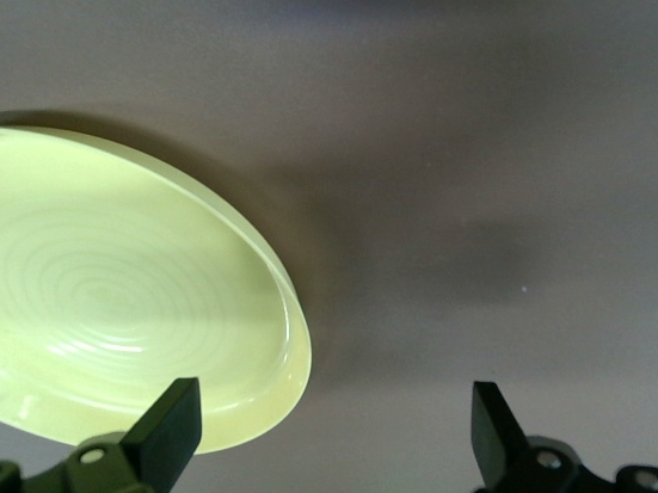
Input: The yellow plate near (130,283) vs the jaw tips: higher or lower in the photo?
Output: The yellow plate near (130,283) is higher in the photo.
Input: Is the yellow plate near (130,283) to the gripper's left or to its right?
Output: To center on the yellow plate near (130,283), the arm must translate left.
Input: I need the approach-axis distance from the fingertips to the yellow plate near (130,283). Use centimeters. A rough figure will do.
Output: The forward offset of the yellow plate near (130,283) from the gripper's fingertips along the gripper's axis is 4 centimetres.
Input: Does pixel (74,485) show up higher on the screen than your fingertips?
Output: No.
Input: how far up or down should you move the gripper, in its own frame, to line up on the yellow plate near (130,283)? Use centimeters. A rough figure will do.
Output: According to the wrist camera, the yellow plate near (130,283) sits relative to the claw's center line at 3 centimetres up.
